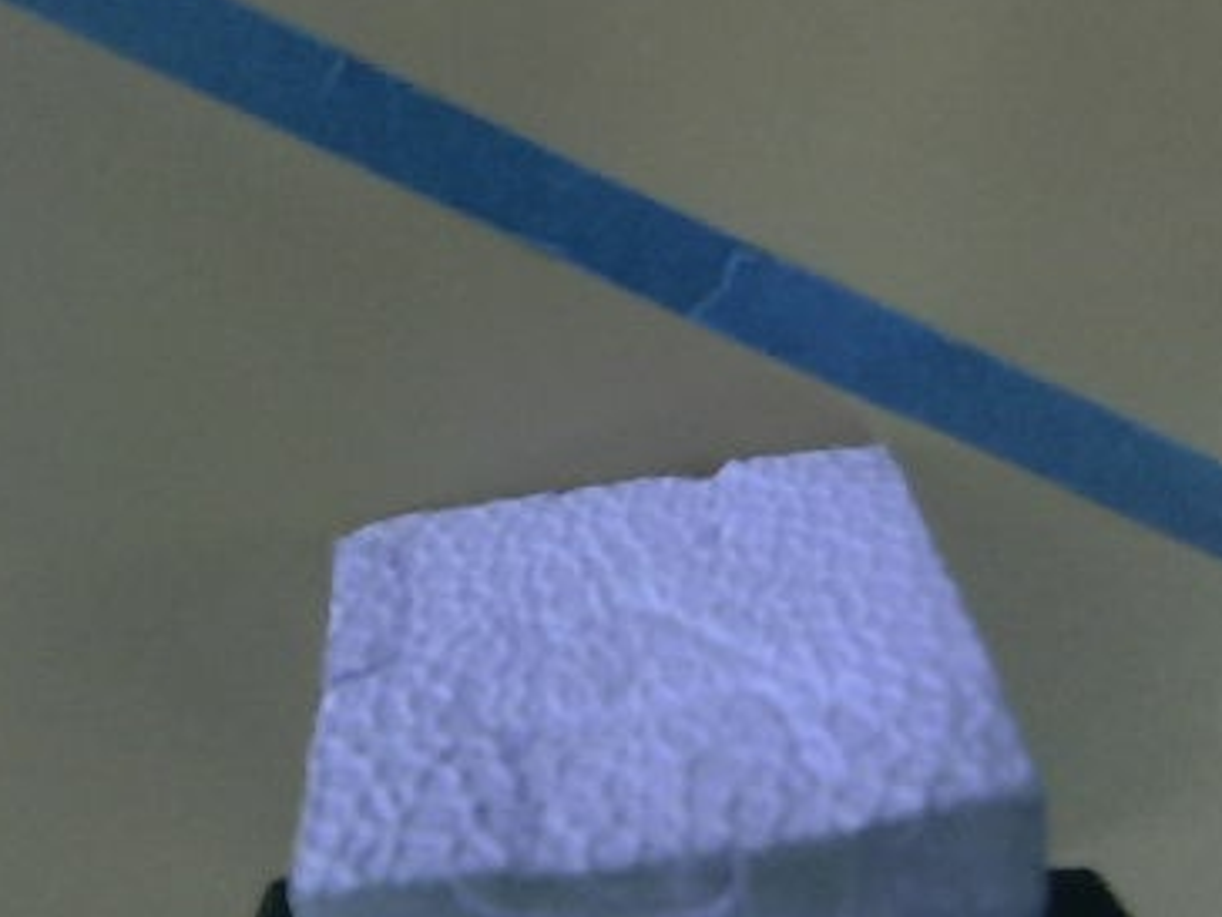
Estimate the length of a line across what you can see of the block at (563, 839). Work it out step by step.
True size ≈ 5.7 cm
Edges: (294, 855), (1042, 813)
Apparent size = √((1042 − 294)² + (855 − 813)²) = 749 px
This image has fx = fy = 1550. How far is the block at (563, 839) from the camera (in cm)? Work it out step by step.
Distance = focal length × true size / apparent size = 1550 × 5.7 / 749 = 11.8 cm
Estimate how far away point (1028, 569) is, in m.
0.173
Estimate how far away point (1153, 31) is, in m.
0.150
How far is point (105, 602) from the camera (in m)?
0.173
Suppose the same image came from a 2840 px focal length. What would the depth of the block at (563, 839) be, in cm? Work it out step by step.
Distance = focal length × true size / apparent size = 2840 × 5.7 / 749 = 21.6 cm
